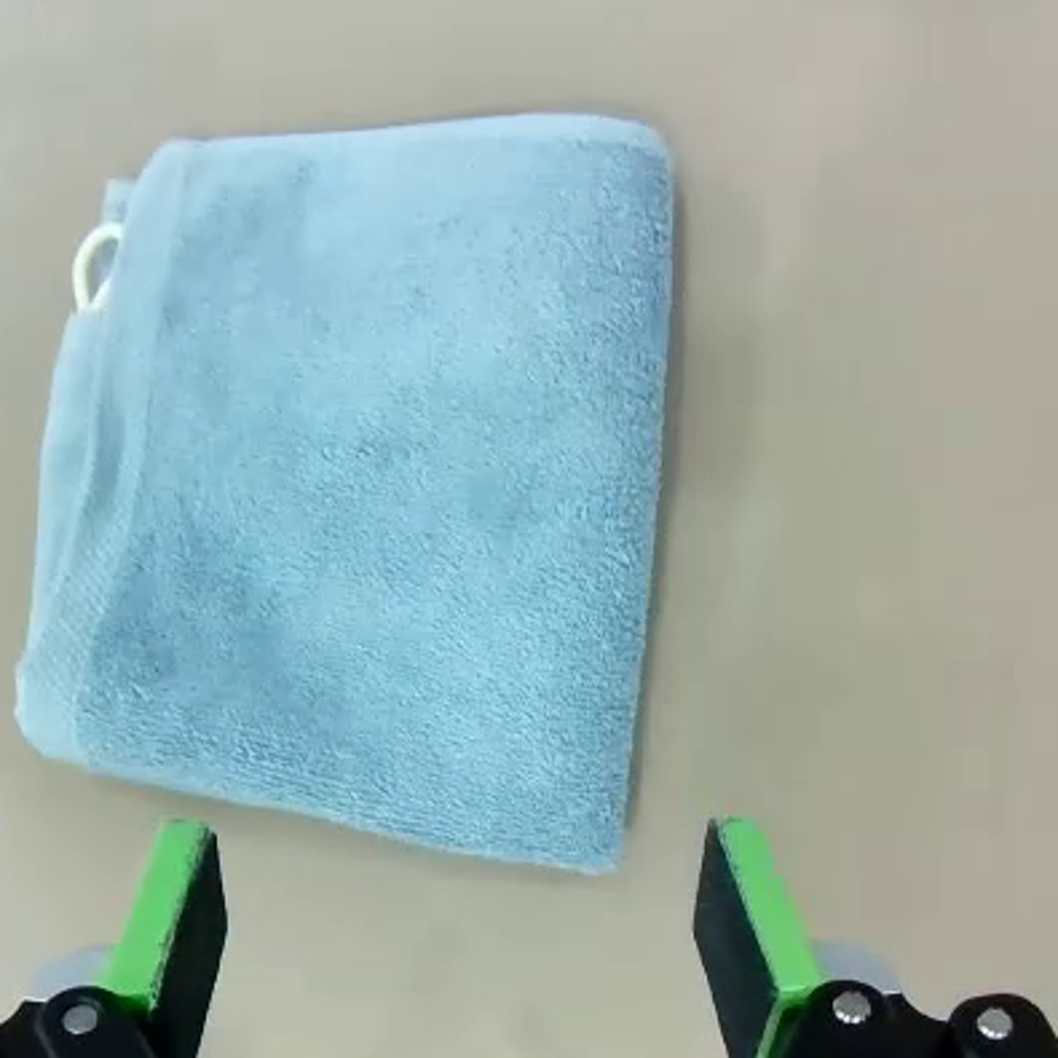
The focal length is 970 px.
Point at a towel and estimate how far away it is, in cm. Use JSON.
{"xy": [368, 483], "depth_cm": 26.8}
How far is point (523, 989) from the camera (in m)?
0.279
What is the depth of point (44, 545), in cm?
30.5
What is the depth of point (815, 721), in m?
0.242
